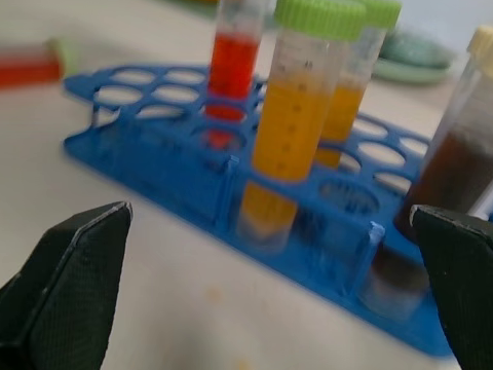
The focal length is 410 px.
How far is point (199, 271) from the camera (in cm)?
19.0
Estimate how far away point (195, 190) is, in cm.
20.4
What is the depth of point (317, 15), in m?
0.14
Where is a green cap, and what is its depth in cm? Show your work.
Location: (315, 13)
Edges: (276, 4), (363, 25)
Span in pixels = √((363 − 276)² + (25 − 4)²) = 89 px
Physical span ≈ 3.3 cm
Distance = focal length × physical span / span in pixels = 410 × 3.3 / 89 = 15.2 cm
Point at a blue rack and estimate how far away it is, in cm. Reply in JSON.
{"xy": [147, 140], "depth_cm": 20.7}
